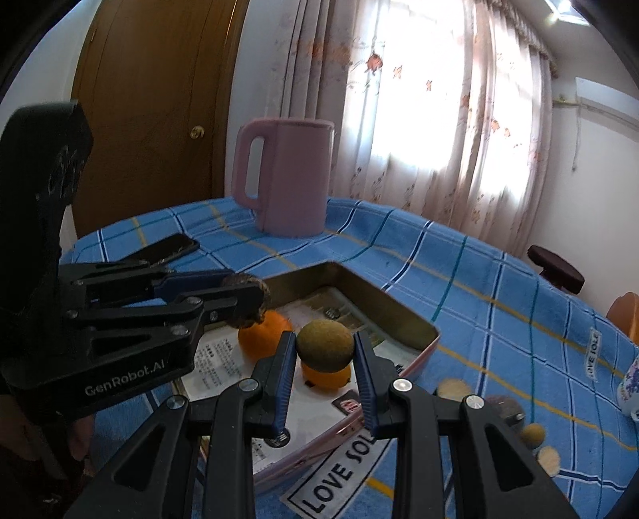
Query: what is distance of the surface at (425, 143) to the camera
I need it in cm.
Result: ~107.2 centimetres
Query: depth of the metal tray at pixel (403, 310)
I need it in cm.
Result: ~21.7 centimetres
Query: Find the depth of the surface at (360, 144). I need it in cm.
Result: ~97.6 centimetres
